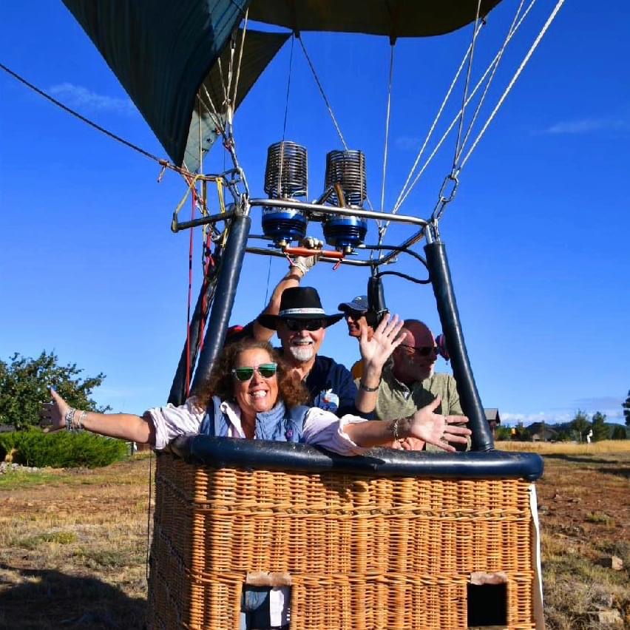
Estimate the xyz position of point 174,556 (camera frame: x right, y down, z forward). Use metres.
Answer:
(-0.44, 0.75, 2.28)

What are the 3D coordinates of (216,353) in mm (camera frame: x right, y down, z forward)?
(-333, 131, 2479)

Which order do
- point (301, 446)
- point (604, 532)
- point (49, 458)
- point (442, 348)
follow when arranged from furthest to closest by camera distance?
1. point (49, 458)
2. point (604, 532)
3. point (442, 348)
4. point (301, 446)

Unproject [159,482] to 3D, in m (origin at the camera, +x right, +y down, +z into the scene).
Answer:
(-0.61, 0.66, 2.88)

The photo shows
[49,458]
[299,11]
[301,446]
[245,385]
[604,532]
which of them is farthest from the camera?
[49,458]

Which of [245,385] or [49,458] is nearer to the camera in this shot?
[245,385]

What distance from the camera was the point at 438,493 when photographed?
6.74 feet

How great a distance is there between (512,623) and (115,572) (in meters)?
4.14

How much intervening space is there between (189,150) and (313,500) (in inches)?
109

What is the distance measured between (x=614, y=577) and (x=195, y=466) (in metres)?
4.39

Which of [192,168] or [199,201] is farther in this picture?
[192,168]

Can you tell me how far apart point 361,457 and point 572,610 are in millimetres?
3078

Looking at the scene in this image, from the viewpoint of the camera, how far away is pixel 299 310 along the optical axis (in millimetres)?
3041

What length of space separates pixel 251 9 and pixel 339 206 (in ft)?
5.26

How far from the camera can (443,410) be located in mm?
3037

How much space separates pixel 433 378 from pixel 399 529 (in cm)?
129

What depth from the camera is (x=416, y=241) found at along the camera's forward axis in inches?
131

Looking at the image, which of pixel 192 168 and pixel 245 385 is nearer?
pixel 245 385

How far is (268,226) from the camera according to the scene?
10.1 ft

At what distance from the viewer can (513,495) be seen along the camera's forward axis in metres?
2.12

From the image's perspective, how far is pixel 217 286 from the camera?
2.57 meters

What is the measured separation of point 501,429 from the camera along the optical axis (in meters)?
57.4

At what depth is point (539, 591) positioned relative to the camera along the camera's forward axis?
83.6 inches
